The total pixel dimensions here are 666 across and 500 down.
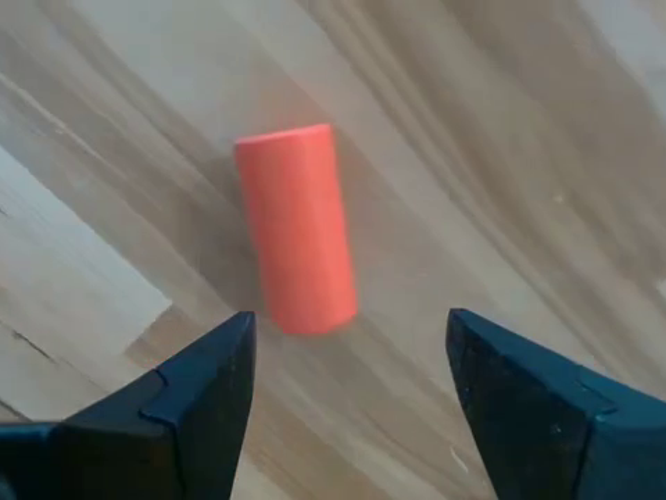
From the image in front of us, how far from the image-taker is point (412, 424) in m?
0.181

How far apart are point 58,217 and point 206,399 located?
0.125 metres

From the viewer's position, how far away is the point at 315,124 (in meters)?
0.148

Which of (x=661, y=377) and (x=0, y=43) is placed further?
(x=661, y=377)

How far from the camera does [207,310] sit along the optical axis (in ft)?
0.552

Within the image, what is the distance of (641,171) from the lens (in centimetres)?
15.0

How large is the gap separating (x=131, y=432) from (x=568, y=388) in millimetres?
61

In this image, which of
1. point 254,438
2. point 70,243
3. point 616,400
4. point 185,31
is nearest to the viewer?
point 616,400

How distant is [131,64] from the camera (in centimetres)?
14.3

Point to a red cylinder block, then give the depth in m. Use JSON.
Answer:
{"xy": [294, 229], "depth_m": 0.135}

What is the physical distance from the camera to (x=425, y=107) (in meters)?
0.146

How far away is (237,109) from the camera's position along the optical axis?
0.147m

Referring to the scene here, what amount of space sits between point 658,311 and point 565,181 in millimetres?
61

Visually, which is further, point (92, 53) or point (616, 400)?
point (92, 53)

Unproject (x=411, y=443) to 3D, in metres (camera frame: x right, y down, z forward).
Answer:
(0.032, 0.079, 0.183)

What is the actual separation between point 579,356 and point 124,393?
162mm

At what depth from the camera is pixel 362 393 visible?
0.177m

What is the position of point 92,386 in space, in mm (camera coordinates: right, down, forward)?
(-99, 56, 179)
